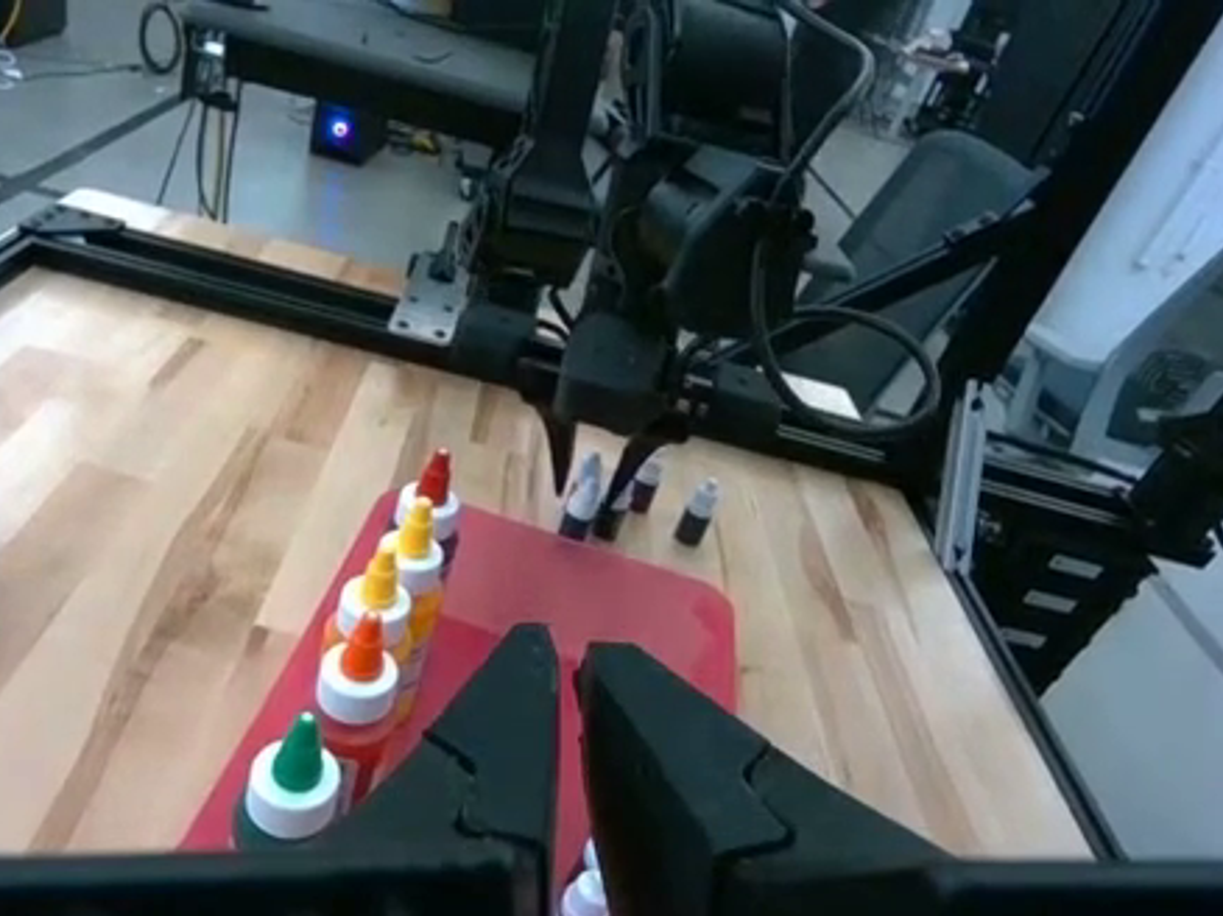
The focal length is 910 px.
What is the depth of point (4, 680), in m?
0.388
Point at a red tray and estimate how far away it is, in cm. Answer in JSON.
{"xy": [590, 590], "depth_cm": 53.8}
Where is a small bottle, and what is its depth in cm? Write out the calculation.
Position in the image: (286, 808)
Endpoints: (249, 780), (339, 780)
Apparent size = 339 − 249 = 90 px
Real size ≈ 2.6 cm
Depth = focal length × real size / apparent size = 910 × 2.6 / 90 = 26.3 cm
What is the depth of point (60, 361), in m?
0.598
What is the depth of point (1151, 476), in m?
0.768
